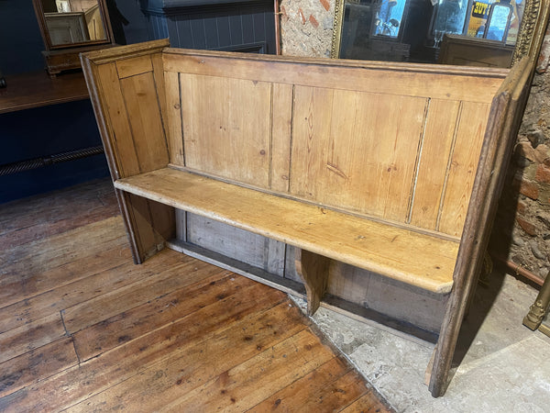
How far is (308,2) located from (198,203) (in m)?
1.29

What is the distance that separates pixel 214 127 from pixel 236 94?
195 mm

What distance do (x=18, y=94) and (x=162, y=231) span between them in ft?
3.46

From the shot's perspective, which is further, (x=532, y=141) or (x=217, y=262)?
(x=217, y=262)

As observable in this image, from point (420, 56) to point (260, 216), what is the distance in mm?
1008

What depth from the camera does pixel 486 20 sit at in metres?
1.57

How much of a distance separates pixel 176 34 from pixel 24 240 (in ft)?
5.46

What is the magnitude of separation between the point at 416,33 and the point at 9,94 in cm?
208

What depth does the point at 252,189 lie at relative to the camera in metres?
1.81

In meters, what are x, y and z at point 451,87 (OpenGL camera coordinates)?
(0.56, 0.37, -1.29)

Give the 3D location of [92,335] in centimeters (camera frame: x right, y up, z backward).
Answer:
(-77, -54, -172)

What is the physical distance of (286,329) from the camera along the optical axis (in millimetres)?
1731

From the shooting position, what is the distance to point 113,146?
6.00 ft

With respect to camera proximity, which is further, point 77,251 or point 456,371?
point 77,251

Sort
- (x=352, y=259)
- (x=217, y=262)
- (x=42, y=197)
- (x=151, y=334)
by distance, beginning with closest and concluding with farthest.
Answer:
(x=352, y=259)
(x=151, y=334)
(x=217, y=262)
(x=42, y=197)

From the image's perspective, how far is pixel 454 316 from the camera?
127 cm

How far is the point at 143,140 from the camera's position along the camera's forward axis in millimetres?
1937

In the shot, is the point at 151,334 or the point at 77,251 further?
the point at 77,251

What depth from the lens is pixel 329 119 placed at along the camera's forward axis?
5.05 ft

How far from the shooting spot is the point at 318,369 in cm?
155

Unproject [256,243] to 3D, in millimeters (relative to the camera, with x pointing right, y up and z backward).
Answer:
(-92, -182, -2014)

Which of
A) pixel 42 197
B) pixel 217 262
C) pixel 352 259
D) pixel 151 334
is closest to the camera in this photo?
pixel 352 259

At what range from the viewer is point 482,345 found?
1628mm
